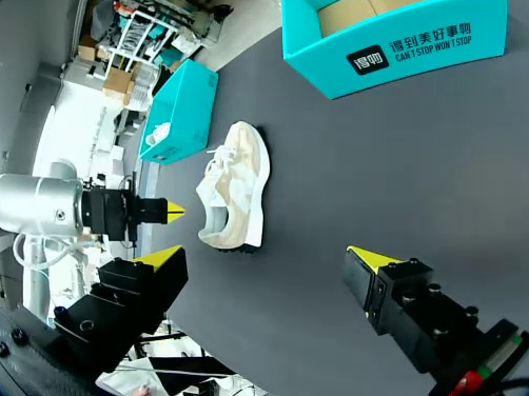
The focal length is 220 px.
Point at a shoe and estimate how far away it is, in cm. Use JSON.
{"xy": [233, 186], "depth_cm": 42.1}
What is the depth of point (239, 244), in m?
0.425
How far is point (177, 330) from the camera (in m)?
1.581
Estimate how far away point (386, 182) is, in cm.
29.9
